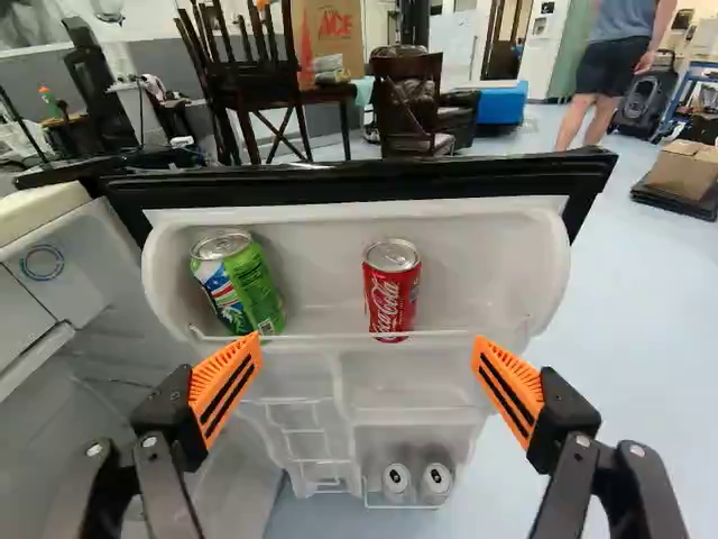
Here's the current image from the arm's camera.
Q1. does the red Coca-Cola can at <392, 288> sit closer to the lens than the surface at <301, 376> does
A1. Yes

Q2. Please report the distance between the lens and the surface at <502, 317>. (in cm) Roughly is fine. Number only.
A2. 31

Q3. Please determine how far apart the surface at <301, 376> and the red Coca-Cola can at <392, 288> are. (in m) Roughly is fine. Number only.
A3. 0.18

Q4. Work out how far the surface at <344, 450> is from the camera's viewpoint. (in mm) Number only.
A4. 488

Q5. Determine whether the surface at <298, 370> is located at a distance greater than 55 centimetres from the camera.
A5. No

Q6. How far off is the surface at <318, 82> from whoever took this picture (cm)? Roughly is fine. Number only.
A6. 193

